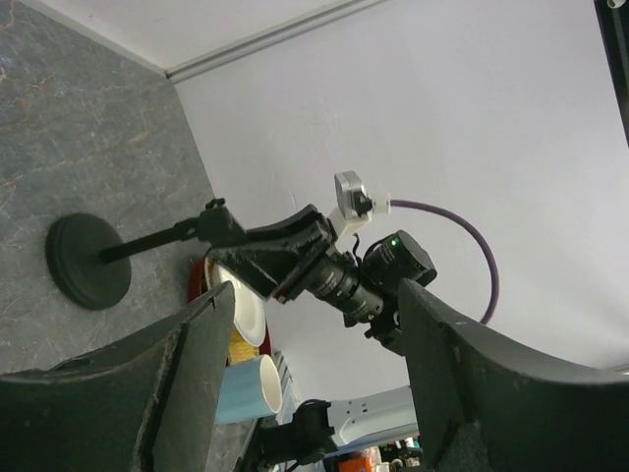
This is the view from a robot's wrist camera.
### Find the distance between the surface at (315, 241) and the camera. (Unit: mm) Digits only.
395

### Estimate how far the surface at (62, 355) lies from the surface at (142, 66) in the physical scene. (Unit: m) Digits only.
0.58

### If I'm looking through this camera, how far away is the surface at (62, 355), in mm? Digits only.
366

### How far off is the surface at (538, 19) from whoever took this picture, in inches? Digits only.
32

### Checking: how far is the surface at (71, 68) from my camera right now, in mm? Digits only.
517

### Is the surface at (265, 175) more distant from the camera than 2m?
Nope

